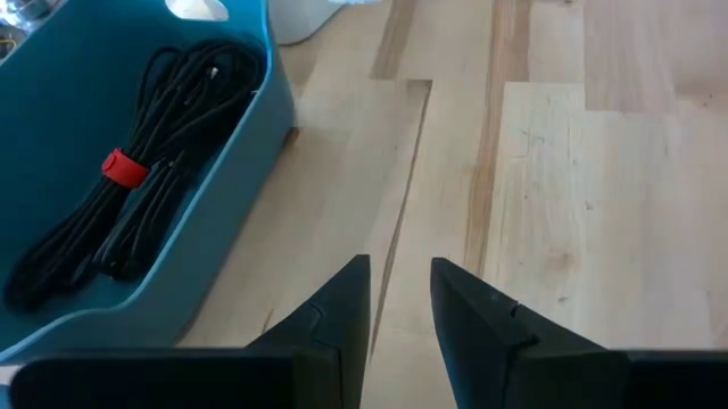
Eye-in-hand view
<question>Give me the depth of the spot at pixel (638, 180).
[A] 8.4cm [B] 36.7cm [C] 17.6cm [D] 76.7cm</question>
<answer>C</answer>
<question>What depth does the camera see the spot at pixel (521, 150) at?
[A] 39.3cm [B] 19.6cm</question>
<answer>B</answer>
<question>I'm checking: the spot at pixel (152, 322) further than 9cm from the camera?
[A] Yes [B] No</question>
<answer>A</answer>
